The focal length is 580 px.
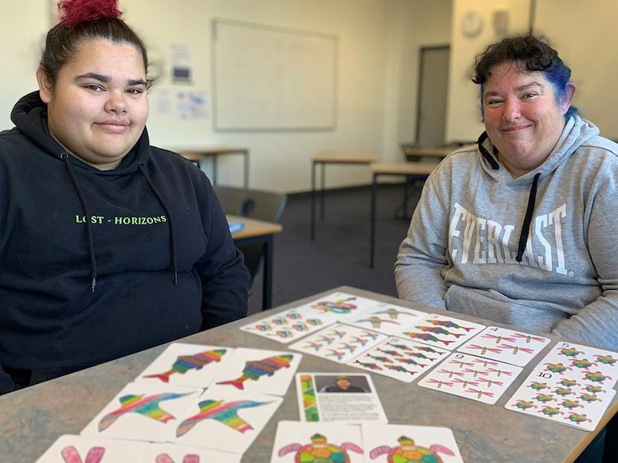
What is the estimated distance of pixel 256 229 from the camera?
7.01 ft

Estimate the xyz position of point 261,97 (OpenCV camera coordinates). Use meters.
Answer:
(-0.57, -1.61, 7.05)

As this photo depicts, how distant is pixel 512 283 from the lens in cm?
142

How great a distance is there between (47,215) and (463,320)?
87 cm

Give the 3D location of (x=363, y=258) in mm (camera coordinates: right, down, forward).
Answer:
(442, 221, 4704)

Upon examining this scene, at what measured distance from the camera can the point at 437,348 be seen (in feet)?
3.45

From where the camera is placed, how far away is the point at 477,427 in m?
0.77

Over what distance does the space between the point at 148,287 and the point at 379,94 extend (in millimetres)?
8073

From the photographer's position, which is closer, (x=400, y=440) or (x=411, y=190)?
(x=400, y=440)

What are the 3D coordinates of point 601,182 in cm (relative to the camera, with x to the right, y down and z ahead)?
(66, -11, 130)

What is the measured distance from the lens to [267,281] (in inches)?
90.2

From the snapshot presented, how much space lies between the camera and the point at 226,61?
6584 mm

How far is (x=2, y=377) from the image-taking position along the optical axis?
3.50 ft

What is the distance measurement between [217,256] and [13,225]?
490 millimetres

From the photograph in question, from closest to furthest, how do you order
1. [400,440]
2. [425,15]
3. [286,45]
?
[400,440] → [286,45] → [425,15]

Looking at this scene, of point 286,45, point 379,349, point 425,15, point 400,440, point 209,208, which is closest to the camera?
point 400,440

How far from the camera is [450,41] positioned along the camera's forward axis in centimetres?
845

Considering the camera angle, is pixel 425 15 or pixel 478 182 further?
pixel 425 15

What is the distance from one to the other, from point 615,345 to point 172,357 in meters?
0.94

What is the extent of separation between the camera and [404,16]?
8.85 metres

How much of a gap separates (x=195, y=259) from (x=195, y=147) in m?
5.02

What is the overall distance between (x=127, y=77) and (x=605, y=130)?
5.67 metres
